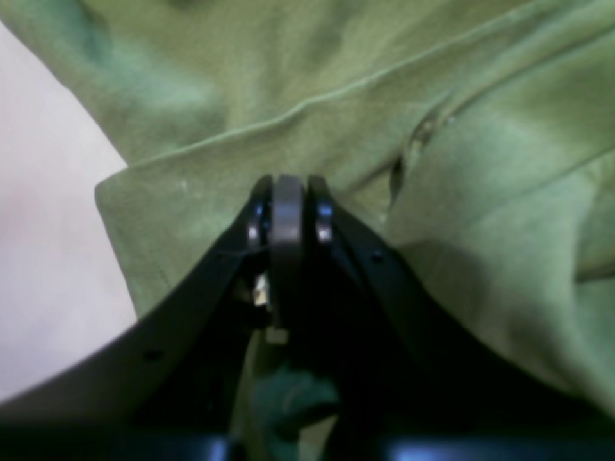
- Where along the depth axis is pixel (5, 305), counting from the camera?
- 5.1 in
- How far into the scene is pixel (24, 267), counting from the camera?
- 5.1 in
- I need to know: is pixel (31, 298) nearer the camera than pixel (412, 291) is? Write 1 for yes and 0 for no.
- 0
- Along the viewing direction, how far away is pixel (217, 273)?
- 3.0 in
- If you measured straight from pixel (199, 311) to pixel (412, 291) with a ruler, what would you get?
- 1.7 in
